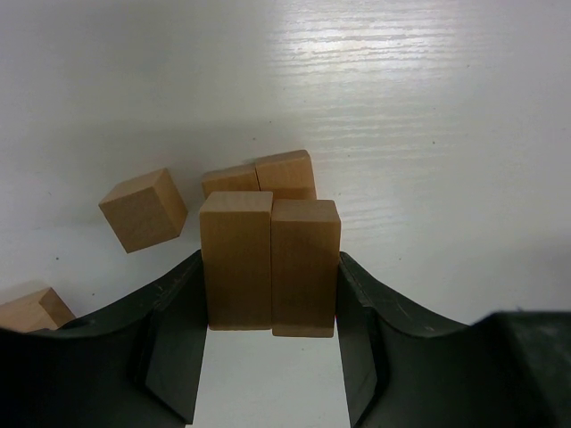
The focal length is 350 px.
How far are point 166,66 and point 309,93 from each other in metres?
0.061

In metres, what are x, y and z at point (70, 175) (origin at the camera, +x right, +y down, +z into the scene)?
(-0.099, -0.018, 0.157)

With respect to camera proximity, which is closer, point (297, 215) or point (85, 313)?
point (297, 215)

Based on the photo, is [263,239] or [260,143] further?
[260,143]

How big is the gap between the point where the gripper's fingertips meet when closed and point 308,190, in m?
0.035

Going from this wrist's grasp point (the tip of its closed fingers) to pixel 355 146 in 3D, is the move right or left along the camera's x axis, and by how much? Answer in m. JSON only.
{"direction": "right", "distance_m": 0.038}

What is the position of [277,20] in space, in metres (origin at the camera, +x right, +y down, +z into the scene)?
(-0.005, -0.079, 0.141)

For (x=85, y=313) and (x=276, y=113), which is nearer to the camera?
(x=276, y=113)

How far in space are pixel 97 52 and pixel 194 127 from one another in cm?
4.7

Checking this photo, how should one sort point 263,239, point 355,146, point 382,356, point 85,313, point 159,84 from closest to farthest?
point 382,356
point 263,239
point 159,84
point 355,146
point 85,313

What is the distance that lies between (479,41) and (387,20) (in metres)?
0.043

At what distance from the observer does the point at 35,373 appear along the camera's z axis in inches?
1.87

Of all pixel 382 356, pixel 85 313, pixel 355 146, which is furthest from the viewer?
pixel 85 313

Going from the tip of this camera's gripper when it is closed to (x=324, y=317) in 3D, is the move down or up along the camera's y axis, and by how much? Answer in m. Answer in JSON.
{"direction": "down", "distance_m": 0.022}

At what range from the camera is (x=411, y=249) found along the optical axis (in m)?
0.194

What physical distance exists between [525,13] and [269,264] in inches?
6.01

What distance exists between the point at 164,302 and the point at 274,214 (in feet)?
0.171

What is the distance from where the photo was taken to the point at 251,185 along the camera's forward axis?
0.155m

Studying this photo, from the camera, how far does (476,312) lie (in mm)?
219

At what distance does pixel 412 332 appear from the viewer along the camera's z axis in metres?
0.060

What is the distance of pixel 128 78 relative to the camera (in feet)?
0.471

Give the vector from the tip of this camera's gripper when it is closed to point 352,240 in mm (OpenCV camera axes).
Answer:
(41, -5, 38)

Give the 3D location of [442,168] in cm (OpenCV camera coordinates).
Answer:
(7.8, -2.3, 17.5)

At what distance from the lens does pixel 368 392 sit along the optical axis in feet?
0.275

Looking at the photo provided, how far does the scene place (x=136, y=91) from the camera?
0.478ft

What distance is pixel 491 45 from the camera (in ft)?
0.504

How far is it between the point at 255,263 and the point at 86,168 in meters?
0.093
